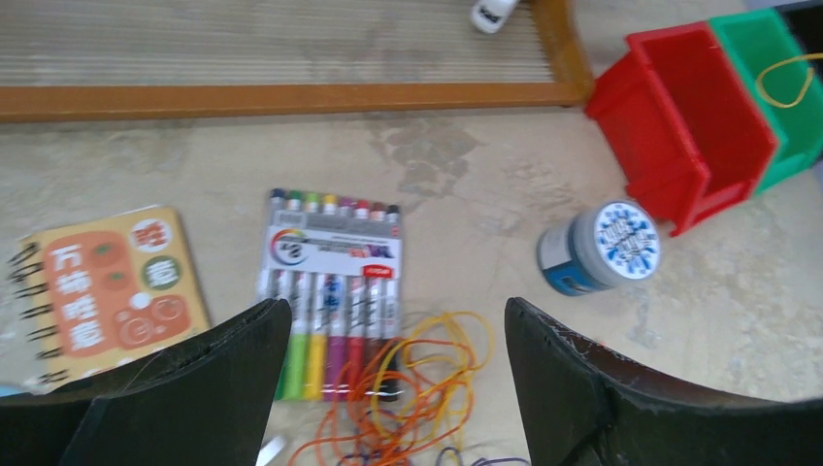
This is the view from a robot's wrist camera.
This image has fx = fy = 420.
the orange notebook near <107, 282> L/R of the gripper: Left.
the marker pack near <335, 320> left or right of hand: Left.
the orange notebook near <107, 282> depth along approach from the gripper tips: 63 millimeters.
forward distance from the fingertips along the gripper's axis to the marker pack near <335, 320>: 66 millimeters.
